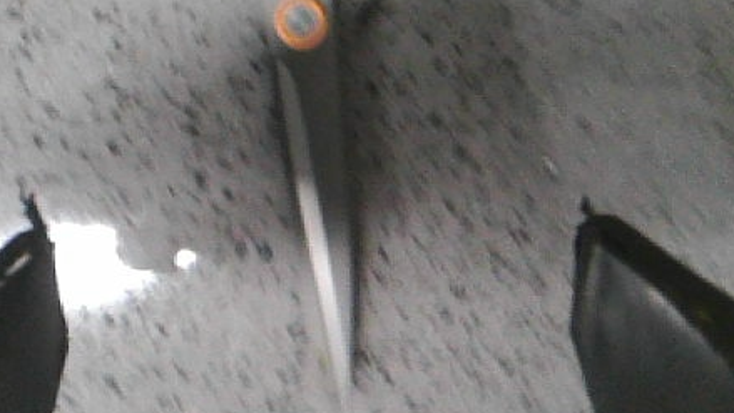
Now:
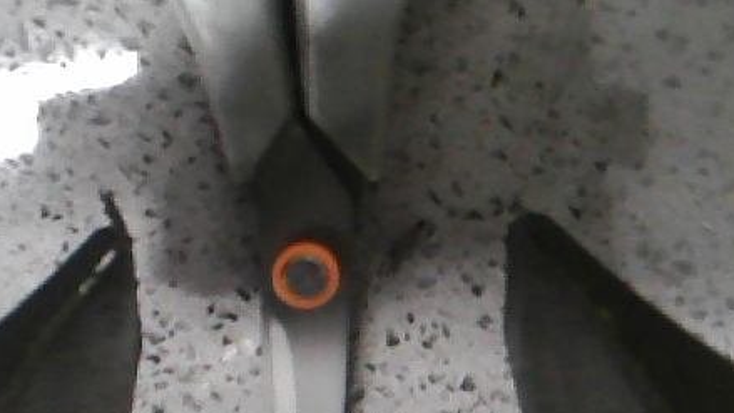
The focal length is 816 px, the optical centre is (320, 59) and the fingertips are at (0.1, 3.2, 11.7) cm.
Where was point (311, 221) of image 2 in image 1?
out of view
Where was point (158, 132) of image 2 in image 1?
out of view
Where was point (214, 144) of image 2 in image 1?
out of view
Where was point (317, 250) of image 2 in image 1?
out of view
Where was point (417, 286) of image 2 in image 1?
[383, 41]
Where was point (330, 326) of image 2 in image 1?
[323, 62]
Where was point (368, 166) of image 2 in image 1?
out of view
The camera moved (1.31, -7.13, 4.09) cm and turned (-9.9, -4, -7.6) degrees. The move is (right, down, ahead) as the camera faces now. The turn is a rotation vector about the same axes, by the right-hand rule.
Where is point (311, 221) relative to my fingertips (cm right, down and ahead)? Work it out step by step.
In image 1: out of view, so can't triangulate
Estimated depth: about 12.7 cm
Right of the camera = (x - centre x) * depth / focal length = (311 - 320) * 12.7 / 816 = -0.1 cm
Down from the camera = (y - centre y) * depth / focal length = (221 - 59) * 12.7 / 816 = 2.5 cm
From the fingertips = (right, down, depth) - fingertips = (-0.1, 2.5, 12.7) - (0.1, 3.2, 11.7) = (-0.2, -0.7, 1.0) cm
Between the fingers? maybe
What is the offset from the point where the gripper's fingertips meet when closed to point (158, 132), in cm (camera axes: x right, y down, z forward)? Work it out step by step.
In image 1: out of view, so can't triangulate
Estimated depth: about 13.3 cm
Right of the camera = (x - centre x) * depth / focal length = (158 - 320) * 13.3 / 816 = -2.6 cm
Down from the camera = (y - centre y) * depth / focal length = (132 - 59) * 13.3 / 816 = 1.2 cm
From the fingertips = (right, down, depth) - fingertips = (-2.6, 1.2, 13.3) - (0.1, 3.2, 11.7) = (-2.7, -2.0, 1.6) cm
Between the fingers? no
